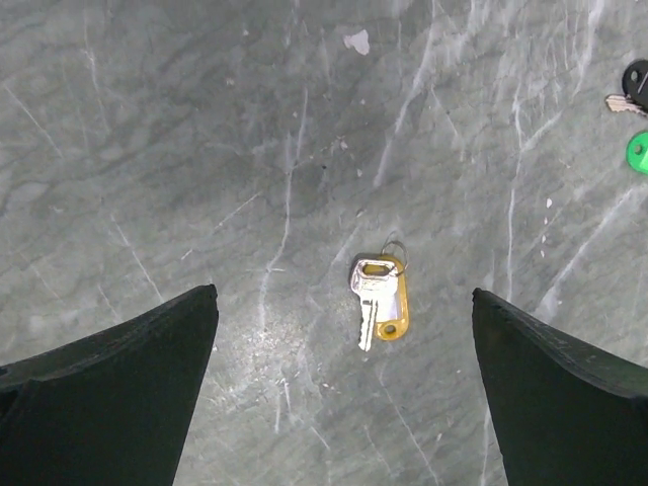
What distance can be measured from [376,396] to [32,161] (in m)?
0.210

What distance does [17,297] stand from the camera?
0.218 m

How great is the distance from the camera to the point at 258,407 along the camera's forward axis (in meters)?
0.247

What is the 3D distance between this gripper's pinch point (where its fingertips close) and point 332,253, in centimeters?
8.2

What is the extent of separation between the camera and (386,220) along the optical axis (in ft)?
0.753

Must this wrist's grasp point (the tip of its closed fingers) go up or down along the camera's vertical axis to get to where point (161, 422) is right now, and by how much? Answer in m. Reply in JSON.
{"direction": "down", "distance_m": 0.027}

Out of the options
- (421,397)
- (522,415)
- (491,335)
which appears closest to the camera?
(522,415)

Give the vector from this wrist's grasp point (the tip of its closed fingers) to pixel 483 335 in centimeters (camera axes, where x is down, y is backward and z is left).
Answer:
(1.0, 1.8, -4.2)

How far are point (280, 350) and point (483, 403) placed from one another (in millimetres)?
132

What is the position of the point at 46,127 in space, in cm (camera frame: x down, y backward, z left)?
(-5.1, -20.2, 12.2)

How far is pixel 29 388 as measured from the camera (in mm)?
72

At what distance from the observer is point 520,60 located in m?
0.218

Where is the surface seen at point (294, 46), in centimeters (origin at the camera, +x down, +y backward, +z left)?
(-9.1, -20.5, 1.3)

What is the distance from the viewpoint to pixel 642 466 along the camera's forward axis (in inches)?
2.23

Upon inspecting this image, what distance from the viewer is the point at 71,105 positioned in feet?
0.660

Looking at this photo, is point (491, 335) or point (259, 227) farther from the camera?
point (259, 227)

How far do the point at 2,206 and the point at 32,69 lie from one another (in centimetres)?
6.2

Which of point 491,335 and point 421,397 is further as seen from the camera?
point 421,397

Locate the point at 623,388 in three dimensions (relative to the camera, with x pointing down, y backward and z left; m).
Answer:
(0.023, -0.066, -0.048)

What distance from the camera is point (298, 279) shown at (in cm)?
23.2

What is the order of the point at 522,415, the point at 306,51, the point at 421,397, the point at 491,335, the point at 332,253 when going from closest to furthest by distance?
the point at 522,415 < the point at 491,335 < the point at 306,51 < the point at 332,253 < the point at 421,397

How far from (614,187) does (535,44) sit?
96 mm

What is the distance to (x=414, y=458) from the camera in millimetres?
268

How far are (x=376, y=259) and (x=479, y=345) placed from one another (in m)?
0.103

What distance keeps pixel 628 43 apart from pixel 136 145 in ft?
0.848

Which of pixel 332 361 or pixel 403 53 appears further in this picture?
pixel 332 361

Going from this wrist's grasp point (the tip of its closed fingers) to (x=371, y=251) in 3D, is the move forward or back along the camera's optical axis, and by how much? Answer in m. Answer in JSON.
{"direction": "forward", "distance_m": 0.084}
